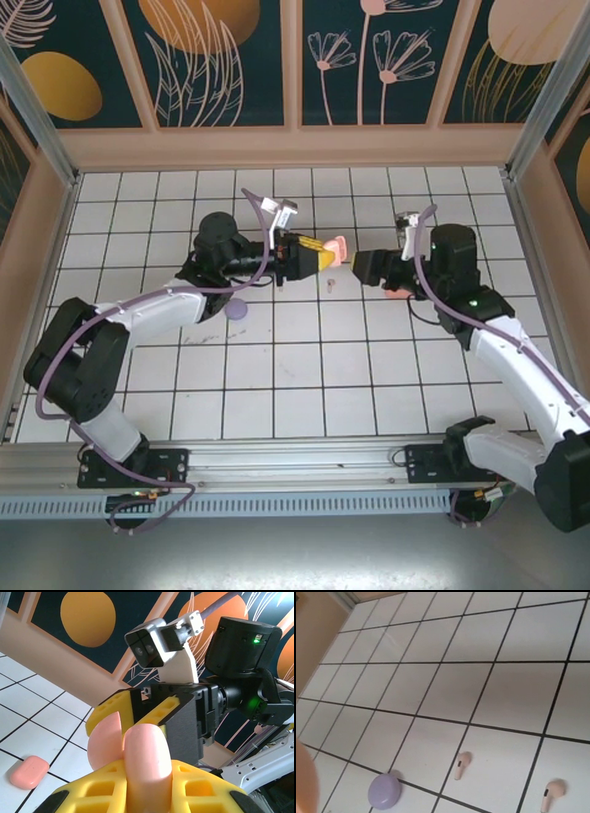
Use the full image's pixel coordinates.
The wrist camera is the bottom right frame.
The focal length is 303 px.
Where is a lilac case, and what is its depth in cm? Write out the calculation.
Position in the image: (384, 790)
Opposite edges: (384, 775), (384, 808)
Size in pixels = 808 − 775 = 33 px
Real size ≈ 4.5 cm
Depth = focal length × real size ÷ size in pixels = 303 × 4.5 ÷ 33 = 41.3 cm
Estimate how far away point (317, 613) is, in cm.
81.1
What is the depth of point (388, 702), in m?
0.52
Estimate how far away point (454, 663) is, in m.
0.47
